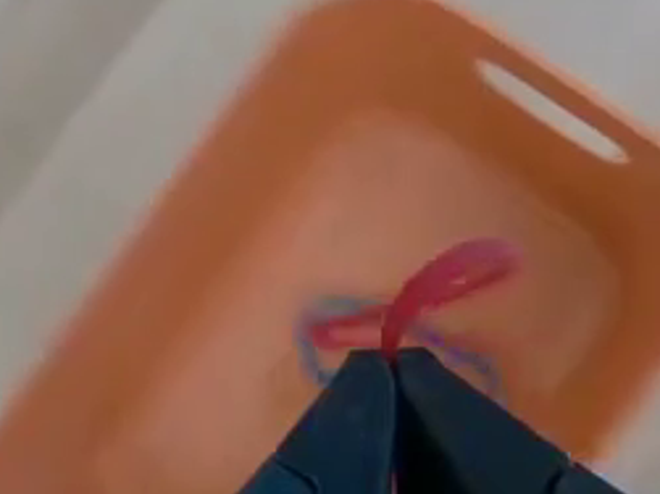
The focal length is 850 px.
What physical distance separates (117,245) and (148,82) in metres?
0.062

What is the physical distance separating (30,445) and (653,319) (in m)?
0.196

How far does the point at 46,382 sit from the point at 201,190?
0.072 m

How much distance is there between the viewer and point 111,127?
311mm

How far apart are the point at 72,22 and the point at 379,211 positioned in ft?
0.447

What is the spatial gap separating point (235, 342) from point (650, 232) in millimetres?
142

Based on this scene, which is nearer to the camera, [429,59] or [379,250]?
[429,59]

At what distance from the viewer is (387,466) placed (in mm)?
75

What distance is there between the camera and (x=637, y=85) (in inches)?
12.02

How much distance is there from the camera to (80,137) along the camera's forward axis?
1.020ft

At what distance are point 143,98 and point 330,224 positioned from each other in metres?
0.084

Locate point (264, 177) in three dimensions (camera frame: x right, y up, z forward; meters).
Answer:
(-0.022, 0.023, 0.284)

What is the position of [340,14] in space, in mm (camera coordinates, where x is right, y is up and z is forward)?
(3, 65, 238)

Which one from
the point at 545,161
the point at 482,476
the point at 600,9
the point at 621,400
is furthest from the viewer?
the point at 600,9

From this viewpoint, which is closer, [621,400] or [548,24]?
[621,400]

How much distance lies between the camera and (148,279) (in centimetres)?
25.9

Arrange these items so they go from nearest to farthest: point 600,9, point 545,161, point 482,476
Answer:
point 482,476 → point 545,161 → point 600,9

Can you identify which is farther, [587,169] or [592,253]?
[592,253]

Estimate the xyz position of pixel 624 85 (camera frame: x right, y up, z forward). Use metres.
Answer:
(0.104, 0.057, 0.306)

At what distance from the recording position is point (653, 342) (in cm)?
26.3

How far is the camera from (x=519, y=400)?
0.968 ft

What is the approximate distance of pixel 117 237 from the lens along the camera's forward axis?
30.7cm

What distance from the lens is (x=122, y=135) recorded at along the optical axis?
31.1 cm
